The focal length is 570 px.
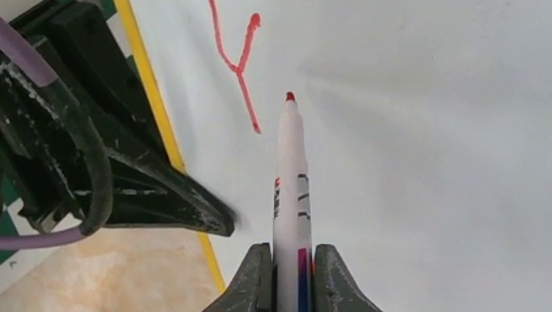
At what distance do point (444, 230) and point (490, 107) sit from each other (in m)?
0.060

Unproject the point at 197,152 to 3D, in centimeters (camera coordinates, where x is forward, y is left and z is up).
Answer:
(25.5, 3.4, 0.2)

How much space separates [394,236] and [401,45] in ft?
0.298

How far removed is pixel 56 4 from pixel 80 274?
0.816 feet

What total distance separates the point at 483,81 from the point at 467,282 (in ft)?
0.328

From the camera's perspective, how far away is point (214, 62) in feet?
0.717

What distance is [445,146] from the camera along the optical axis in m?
0.197

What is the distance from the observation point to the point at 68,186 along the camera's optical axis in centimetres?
27.7

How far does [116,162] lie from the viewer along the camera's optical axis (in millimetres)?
264

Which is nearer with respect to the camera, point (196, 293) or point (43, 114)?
point (43, 114)

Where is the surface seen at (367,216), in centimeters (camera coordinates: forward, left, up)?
(23.5, -3.9, -2.5)

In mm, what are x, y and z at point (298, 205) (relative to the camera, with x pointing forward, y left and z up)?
(151, -6, -13)

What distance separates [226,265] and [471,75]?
0.169 meters

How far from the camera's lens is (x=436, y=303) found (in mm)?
254

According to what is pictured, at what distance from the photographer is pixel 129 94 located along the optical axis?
0.903 ft

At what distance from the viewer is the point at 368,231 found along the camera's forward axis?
0.793ft

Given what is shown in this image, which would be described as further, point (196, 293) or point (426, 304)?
point (196, 293)

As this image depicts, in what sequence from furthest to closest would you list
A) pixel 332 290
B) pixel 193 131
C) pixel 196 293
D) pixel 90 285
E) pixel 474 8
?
pixel 90 285 → pixel 196 293 → pixel 193 131 → pixel 474 8 → pixel 332 290

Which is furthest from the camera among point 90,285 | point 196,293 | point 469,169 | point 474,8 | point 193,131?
point 90,285

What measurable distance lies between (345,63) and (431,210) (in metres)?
0.068

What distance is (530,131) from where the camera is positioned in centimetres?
18.1

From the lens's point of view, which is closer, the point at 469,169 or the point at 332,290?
the point at 332,290

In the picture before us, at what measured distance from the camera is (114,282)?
1.453 feet
